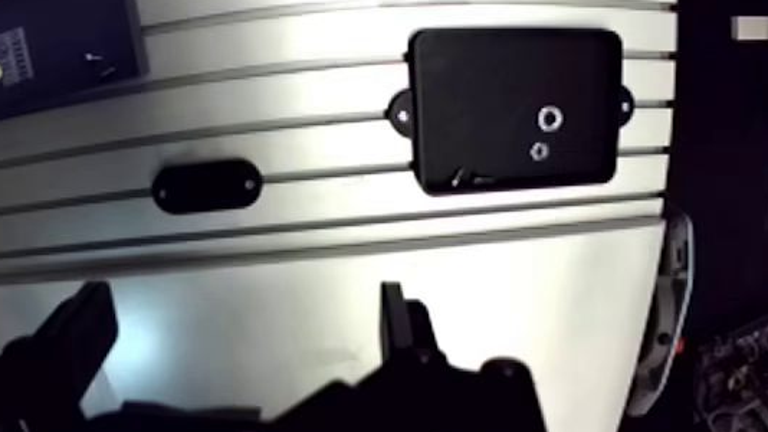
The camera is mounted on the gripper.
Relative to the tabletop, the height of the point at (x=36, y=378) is 15.5 in.
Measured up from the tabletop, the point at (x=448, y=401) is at 15.1 in.
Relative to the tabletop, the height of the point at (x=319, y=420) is 15.9 in.
